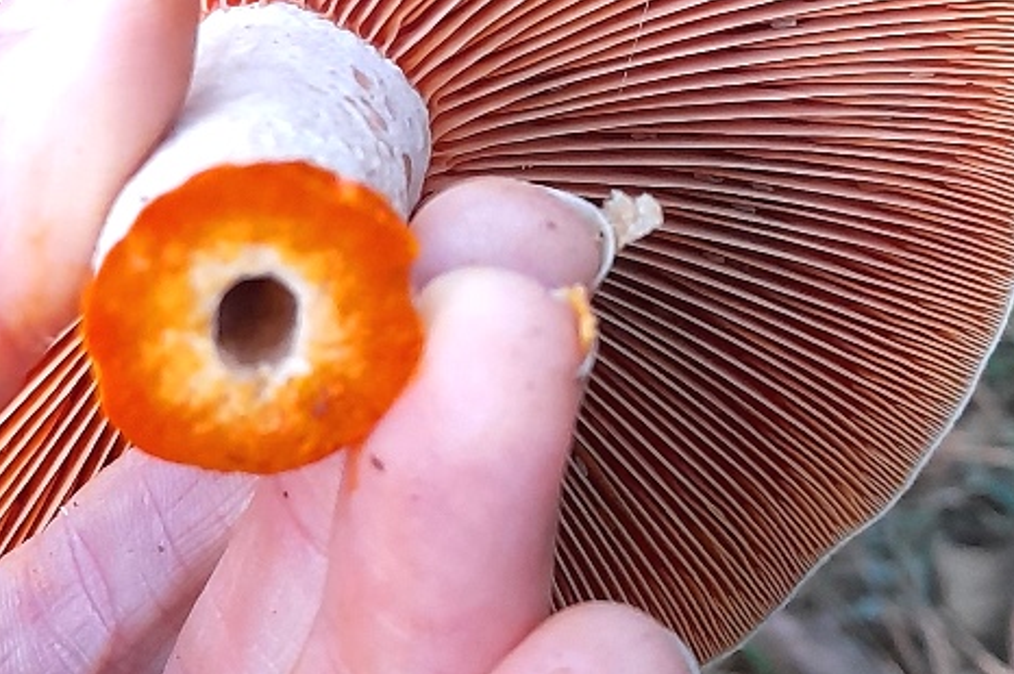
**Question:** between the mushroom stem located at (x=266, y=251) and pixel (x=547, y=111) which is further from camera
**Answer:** Pixel (x=547, y=111)

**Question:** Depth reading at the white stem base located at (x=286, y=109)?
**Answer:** 16.3cm

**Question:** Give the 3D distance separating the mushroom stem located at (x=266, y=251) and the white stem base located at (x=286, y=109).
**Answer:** 2.1cm

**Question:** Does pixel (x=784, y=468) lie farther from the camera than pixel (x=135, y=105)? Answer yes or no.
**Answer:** Yes

